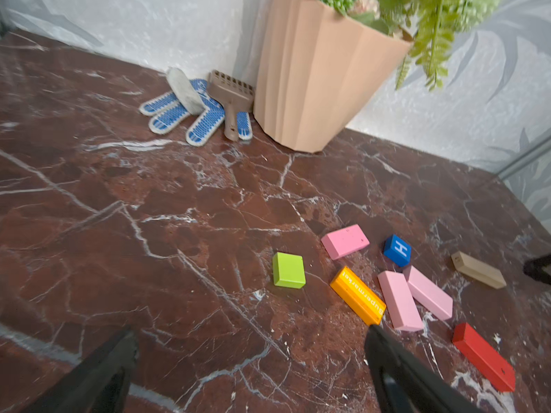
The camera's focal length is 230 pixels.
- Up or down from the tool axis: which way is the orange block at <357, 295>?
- down
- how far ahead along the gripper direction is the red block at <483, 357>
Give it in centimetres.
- ~9.9 cm
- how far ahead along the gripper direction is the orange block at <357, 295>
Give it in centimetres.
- ~12.4 cm
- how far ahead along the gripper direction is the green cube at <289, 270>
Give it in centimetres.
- ~12.9 cm
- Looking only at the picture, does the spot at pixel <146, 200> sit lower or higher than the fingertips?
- higher
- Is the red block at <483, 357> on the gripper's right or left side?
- right
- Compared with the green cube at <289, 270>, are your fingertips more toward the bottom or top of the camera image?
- bottom
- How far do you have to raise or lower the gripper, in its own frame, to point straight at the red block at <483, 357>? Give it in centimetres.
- 17.6 cm down
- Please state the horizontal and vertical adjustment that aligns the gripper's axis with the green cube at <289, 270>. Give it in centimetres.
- 4.2 cm to the right / 8.2 cm down
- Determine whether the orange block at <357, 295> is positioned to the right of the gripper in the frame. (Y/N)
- Y
